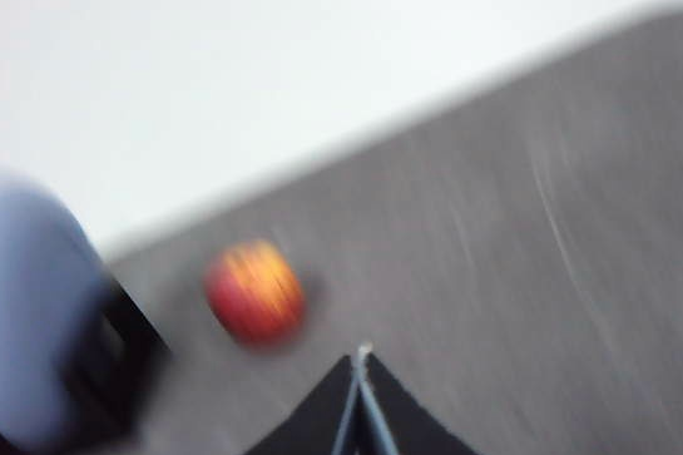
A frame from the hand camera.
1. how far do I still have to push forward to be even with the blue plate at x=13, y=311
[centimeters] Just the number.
22.1
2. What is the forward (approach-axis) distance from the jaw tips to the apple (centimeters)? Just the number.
28.3
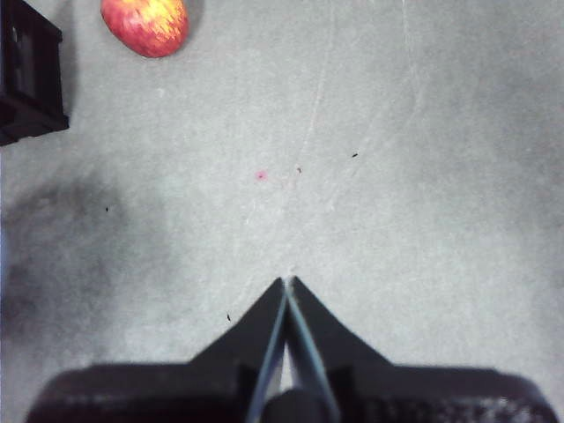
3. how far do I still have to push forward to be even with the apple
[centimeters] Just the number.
27.5
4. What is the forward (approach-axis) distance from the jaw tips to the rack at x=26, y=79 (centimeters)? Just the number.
27.9
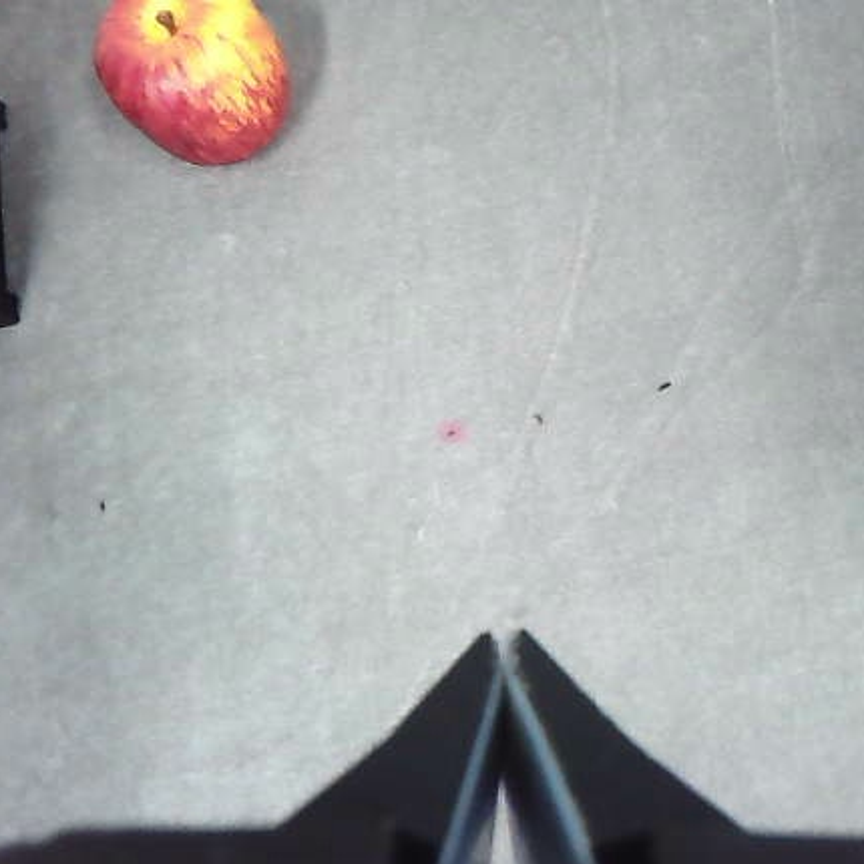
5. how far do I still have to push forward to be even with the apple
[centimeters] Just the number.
27.5
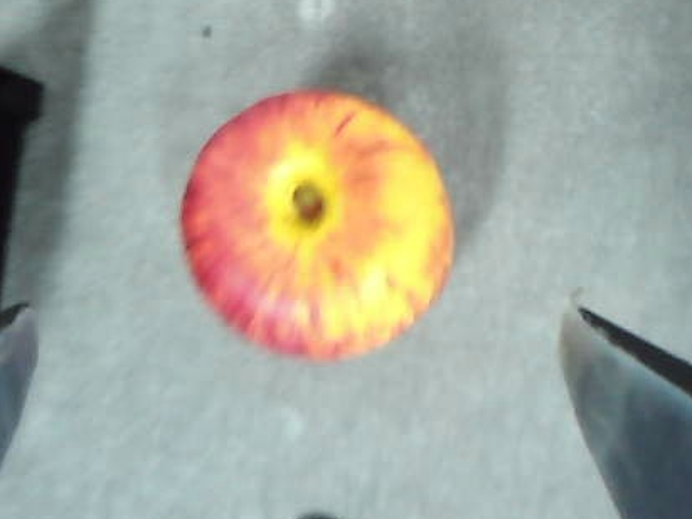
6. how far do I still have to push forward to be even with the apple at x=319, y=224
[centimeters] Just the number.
4.6
